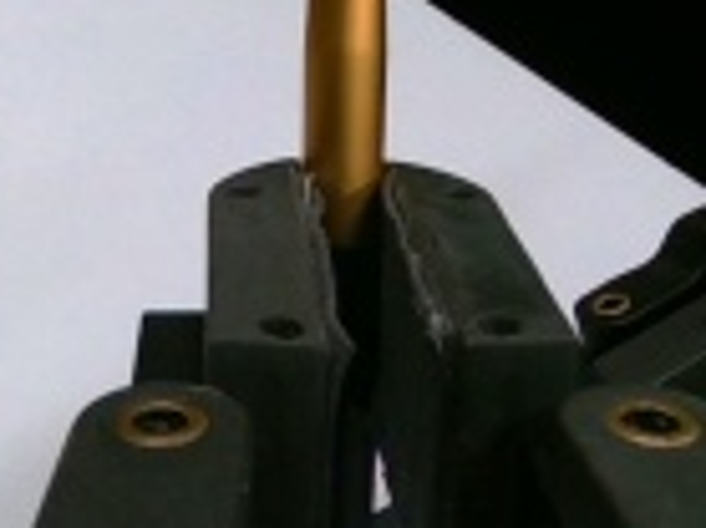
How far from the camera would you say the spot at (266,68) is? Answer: 0.462 meters.
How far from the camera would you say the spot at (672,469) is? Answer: 0.072 meters.
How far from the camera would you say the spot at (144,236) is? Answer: 0.365 meters.
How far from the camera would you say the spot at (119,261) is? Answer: 0.352 meters.
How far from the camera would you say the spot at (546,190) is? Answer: 0.456 meters.
